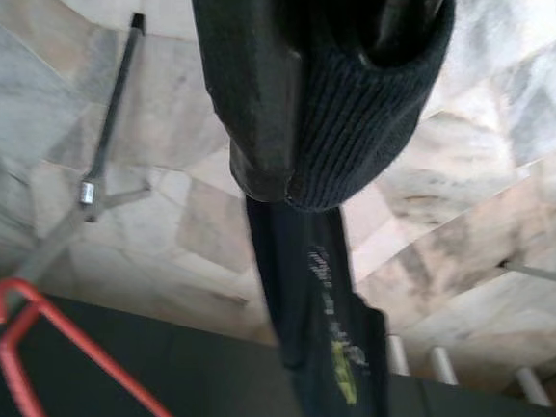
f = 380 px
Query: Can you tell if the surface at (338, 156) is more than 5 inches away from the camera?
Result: No.
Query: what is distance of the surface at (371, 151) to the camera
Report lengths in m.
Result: 0.067
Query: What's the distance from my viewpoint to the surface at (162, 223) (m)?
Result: 1.092
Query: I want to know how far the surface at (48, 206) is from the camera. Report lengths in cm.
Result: 106.6
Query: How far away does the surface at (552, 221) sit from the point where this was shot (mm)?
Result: 1047
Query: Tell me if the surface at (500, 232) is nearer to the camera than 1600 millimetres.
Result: Yes.
